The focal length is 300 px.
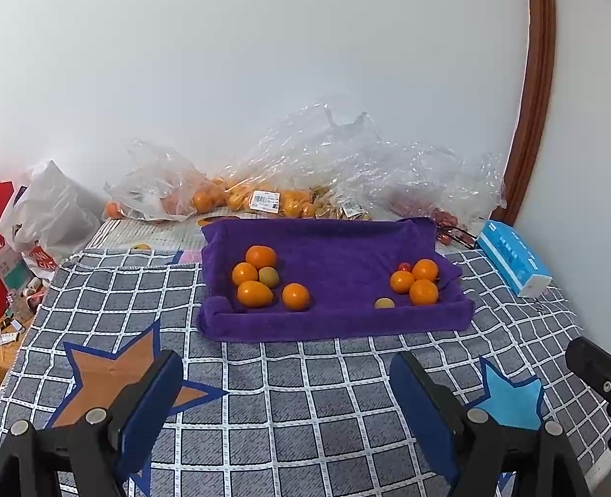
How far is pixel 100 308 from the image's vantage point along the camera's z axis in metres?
0.319

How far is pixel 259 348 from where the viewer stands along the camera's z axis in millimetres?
305

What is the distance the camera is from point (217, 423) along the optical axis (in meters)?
0.224

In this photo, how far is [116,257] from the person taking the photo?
1.305ft

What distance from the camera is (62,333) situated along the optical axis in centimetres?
26.6

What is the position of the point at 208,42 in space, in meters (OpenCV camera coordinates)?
(-0.176, -0.402, 0.456)

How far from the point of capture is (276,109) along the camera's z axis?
0.552 m

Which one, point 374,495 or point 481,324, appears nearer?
point 374,495

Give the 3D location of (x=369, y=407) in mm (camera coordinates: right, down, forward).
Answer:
(64, 152, 257)

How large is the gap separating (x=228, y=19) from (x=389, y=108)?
374 mm

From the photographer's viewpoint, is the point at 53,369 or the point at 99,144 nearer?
the point at 53,369

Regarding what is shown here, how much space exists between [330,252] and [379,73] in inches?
15.39

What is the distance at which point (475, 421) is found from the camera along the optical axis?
0.213 ft

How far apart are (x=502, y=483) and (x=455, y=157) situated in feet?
1.530

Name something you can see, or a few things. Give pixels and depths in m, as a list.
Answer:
- lone small yellowish fruit (384, 304): 0.359 m
- blue tissue pack (513, 260): 0.438 m
- purple towel (335, 248): 0.481 m
- checked blanket (292, 423): 0.236 m
- small red cherry tomato (404, 267): 0.427 m

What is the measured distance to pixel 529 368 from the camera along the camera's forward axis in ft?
0.945

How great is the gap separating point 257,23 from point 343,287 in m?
0.506

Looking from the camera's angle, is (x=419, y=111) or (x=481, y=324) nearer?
(x=481, y=324)
